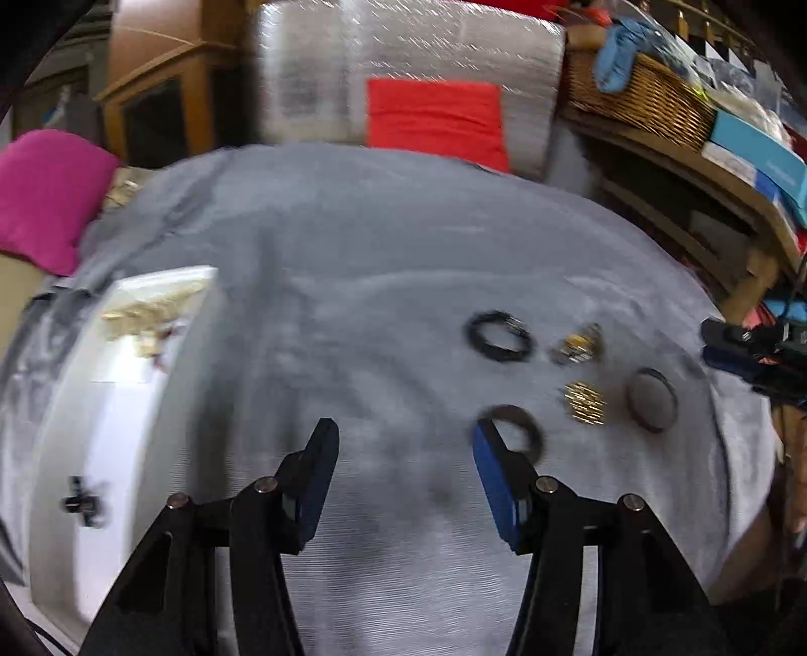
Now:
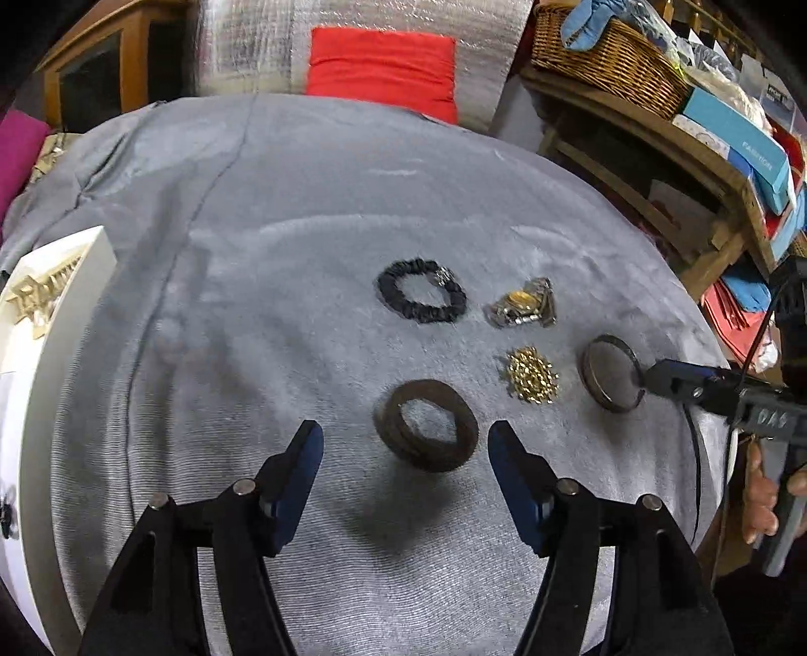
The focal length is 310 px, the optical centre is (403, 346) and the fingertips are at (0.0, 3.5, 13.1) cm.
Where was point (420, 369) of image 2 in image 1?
[500, 397]
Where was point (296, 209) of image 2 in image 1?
[384, 263]
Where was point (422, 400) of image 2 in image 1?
[503, 420]
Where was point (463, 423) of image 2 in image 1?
[534, 437]
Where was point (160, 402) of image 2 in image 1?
[289, 419]
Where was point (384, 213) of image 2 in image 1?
[461, 269]
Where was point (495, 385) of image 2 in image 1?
[557, 410]
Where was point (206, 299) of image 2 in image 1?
[318, 339]
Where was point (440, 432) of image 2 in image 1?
[517, 444]
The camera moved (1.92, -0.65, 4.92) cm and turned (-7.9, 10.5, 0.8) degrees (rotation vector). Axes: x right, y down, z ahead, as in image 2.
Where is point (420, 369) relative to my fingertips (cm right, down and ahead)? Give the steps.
In image 1: (500, 397)
Lens distortion: too large to triangulate
Depth by eye ≈ 16.8 cm
Right of the camera = (x - centre x) × depth / focal length = (420 - 403) × 16.8 / 310 = 0.9 cm
Down from the camera = (y - centre y) × depth / focal length = (369 - 346) × 16.8 / 310 = 1.2 cm
Offset = (right, down, depth) - fingertips = (0.9, 1.2, 16.8) - (0.0, 3.5, 13.1) = (0.9, -2.3, 3.7) cm
Between the fingers? no
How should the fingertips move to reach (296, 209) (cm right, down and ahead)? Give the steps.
In image 1: (384, 263)
Lens distortion: too large to triangulate
Depth by eye ≈ 24.9 cm
Right of the camera ≈ -9.6 cm
Down from the camera ≈ -12.3 cm
Offset = (right, down, depth) - fingertips = (-9.6, -12.3, 24.9) - (0.0, 3.5, 13.1) = (-9.6, -15.8, 11.8) cm
Between the fingers? no
